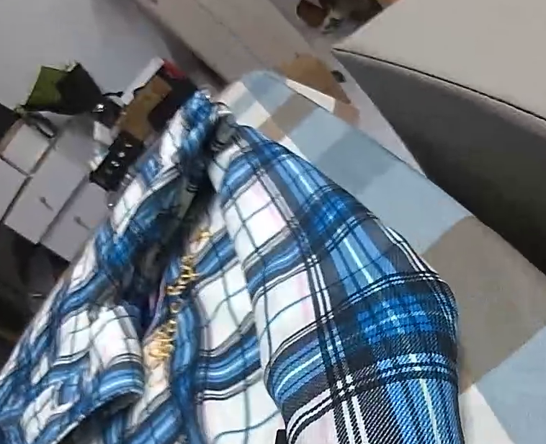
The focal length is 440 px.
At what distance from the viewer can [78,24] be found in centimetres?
151.8

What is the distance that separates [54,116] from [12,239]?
1.664 ft

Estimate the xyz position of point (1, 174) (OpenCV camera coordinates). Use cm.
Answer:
(-93.9, -21.9, 134.1)

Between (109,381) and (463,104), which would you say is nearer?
(463,104)

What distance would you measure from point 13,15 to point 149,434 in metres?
1.822

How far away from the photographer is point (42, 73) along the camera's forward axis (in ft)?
4.444

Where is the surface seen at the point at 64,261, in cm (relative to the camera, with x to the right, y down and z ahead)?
(-81.8, 11.6, 161.0)

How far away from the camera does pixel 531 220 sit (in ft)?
0.526

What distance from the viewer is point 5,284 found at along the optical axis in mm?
1661

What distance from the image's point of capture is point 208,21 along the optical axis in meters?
1.273

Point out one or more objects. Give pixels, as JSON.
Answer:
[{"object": "shirt", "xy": [370, 375]}]

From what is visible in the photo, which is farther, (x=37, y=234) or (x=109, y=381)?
(x=37, y=234)

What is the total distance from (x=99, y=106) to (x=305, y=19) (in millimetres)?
910

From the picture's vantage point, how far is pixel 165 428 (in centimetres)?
20.8

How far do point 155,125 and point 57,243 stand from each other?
2.043 ft

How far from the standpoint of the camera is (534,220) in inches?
6.16

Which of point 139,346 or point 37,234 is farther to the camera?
point 37,234

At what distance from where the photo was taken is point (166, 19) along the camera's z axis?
1242 millimetres
